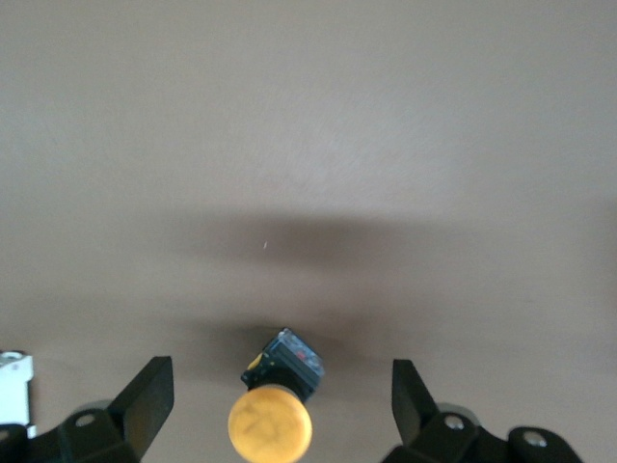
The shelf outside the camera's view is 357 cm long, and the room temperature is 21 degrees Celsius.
distance from camera to the yellow button at (271, 422)? [centimeters]
Answer: Roughly 16.5 cm
What is the depth value of pixel (311, 417)? [centimeters]
Answer: Roughly 25.2 cm
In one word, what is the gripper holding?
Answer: Nothing
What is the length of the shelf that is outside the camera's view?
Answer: The shelf is 357 cm long.
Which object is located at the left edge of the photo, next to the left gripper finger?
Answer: A white object
Guess how far pixel (372, 270) is from the lens. [centimeters]
Answer: Roughly 24.0 cm
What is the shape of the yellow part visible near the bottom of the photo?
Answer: Round, like a disc
what is distance of pixel (279, 252) to the camera
[centimeters]
Answer: Roughly 24.3 cm
